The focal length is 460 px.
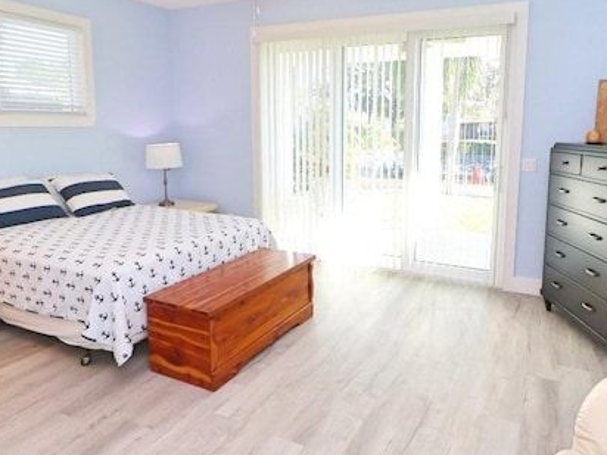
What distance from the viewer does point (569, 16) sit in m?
3.08

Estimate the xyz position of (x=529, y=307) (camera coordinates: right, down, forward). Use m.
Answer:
(1.70, 0.60, 3.33)

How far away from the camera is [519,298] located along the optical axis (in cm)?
350

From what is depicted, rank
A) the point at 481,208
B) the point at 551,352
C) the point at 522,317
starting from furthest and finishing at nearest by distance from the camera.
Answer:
the point at 481,208, the point at 522,317, the point at 551,352

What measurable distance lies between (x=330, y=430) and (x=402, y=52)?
120 inches

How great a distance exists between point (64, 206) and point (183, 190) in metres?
1.44

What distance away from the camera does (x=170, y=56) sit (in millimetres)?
5052

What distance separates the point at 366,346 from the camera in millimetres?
2854

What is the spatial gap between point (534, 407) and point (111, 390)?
2082 millimetres

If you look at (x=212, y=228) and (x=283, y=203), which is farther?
(x=283, y=203)

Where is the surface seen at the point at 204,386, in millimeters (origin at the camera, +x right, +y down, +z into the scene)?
(-491, 803, 2472)

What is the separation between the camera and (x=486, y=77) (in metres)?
3.50

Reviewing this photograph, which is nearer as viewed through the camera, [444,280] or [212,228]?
[212,228]

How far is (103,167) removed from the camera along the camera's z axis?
4559 millimetres

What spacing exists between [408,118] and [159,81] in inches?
107

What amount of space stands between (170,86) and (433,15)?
9.64 feet

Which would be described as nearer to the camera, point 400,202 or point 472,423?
point 472,423

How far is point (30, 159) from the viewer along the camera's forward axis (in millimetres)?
4012

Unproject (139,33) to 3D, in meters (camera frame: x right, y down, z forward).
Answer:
(-1.60, -1.93, 4.69)

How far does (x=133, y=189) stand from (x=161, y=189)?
38 cm

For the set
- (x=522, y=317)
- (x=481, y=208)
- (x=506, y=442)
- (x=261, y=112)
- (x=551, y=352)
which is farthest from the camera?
(x=261, y=112)

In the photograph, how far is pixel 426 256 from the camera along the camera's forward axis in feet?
13.4

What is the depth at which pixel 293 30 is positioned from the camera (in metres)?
4.20
